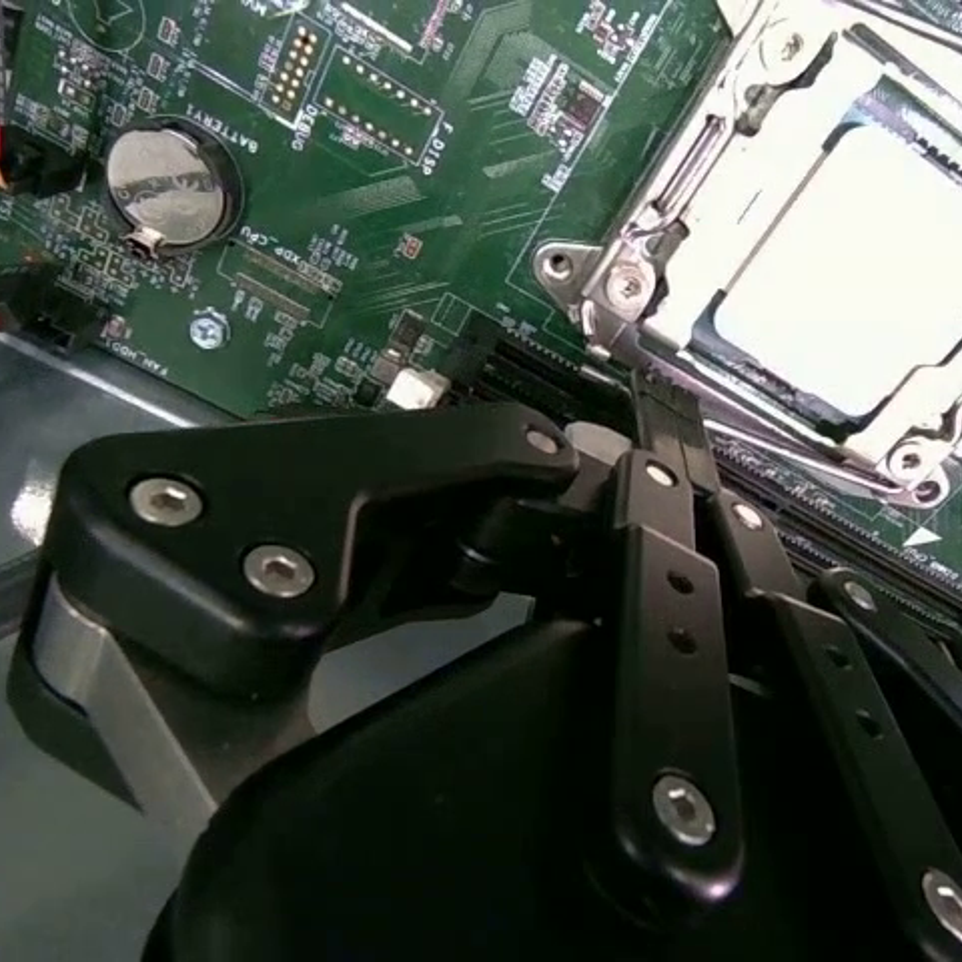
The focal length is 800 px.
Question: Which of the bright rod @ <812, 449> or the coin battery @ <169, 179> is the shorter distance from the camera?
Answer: I'd say the coin battery.

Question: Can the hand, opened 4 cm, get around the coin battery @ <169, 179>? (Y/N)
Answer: Y.

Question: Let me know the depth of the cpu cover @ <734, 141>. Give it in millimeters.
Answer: Approximately 132 mm.

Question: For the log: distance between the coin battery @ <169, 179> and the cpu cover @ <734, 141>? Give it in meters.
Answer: Approximately 0.097 m.

